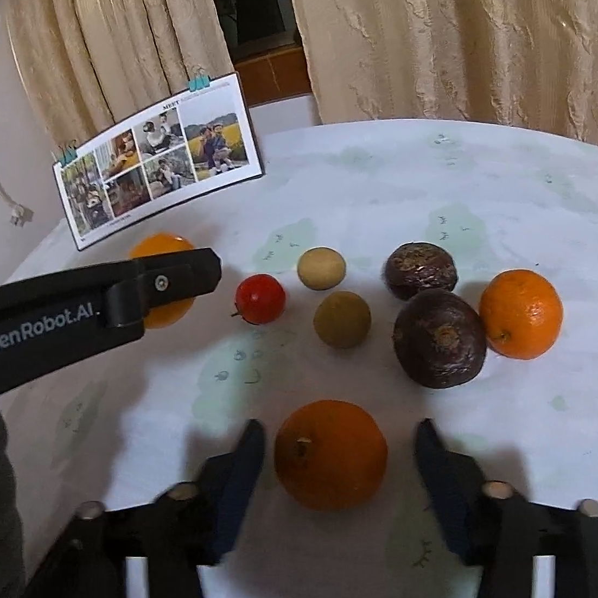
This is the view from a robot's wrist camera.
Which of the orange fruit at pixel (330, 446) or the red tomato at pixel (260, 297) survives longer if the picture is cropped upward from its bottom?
the red tomato
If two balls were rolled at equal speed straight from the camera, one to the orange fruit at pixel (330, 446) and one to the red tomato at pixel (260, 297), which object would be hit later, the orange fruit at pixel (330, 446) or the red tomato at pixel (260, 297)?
the red tomato
